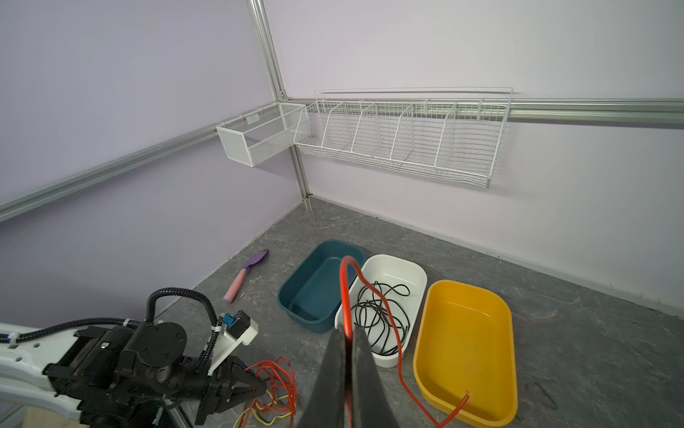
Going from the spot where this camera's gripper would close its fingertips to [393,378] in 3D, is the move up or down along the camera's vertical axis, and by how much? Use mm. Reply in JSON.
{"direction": "down", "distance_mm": 278}

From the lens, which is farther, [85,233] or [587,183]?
[85,233]

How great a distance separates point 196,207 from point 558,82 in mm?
966

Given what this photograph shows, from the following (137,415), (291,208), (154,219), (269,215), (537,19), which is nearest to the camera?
(137,415)

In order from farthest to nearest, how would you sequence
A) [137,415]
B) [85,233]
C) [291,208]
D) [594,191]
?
[291,208]
[85,233]
[594,191]
[137,415]

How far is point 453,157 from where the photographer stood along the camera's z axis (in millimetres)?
654

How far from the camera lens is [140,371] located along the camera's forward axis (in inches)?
12.83

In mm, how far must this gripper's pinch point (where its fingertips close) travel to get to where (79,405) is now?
484

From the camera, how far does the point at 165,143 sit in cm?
65.3

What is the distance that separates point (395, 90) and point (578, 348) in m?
0.676

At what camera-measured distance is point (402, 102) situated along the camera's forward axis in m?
0.632

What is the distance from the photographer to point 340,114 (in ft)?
2.645

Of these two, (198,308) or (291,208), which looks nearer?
(198,308)

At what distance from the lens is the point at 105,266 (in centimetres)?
61.9

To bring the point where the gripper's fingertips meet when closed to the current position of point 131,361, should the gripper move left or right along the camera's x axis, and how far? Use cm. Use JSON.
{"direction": "left", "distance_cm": 28.8}

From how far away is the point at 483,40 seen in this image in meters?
0.497

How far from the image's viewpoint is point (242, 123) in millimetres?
807

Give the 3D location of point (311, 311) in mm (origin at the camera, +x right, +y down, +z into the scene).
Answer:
(-90, 261, 629)

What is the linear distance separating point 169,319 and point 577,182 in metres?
1.085

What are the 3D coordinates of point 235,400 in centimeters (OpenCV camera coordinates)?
(-19.4, 31.9, 41.9)

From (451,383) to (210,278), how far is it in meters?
0.729

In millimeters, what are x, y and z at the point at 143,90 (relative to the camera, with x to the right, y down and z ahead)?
(-515, -274, 606)

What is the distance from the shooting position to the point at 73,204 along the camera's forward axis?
0.552 m

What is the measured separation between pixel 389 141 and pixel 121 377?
73.7 cm

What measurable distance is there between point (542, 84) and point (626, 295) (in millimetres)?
499

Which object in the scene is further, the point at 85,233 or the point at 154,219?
the point at 154,219

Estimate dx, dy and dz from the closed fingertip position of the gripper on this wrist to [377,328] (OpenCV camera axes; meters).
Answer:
(0.077, 0.223, 0.475)
